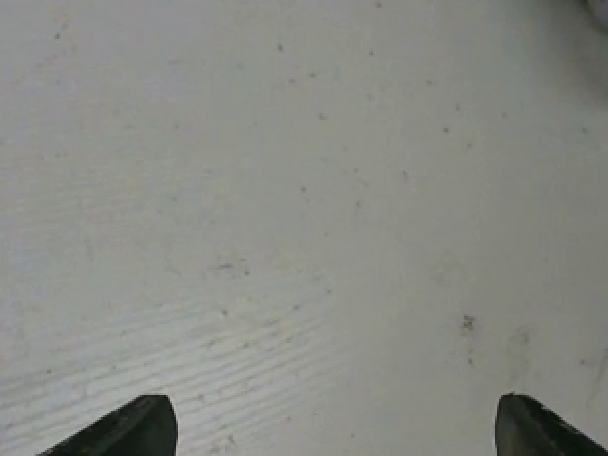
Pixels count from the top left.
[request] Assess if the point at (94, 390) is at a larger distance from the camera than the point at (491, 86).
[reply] No
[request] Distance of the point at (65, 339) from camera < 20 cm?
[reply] No
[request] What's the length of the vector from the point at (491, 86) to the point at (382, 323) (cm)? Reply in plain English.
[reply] The point at (382, 323) lies at a distance from the point at (491, 86) of about 17.4 cm.
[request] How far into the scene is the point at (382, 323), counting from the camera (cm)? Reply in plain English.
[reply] Along the camera's viewing axis, the point at (382, 323) is 34.0 cm out.
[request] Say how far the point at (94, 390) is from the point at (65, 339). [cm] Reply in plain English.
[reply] From the point at (94, 390) to the point at (65, 339) it is 2.1 cm.
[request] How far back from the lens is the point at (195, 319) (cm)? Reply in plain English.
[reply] The range from the camera to the point at (195, 319) is 30.5 cm.
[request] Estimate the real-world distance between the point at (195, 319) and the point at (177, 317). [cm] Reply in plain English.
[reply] Straight-line distance, the point at (195, 319) to the point at (177, 317): 0.7 cm.
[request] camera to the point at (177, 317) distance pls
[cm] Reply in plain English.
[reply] The depth of the point at (177, 317) is 30.3 cm.
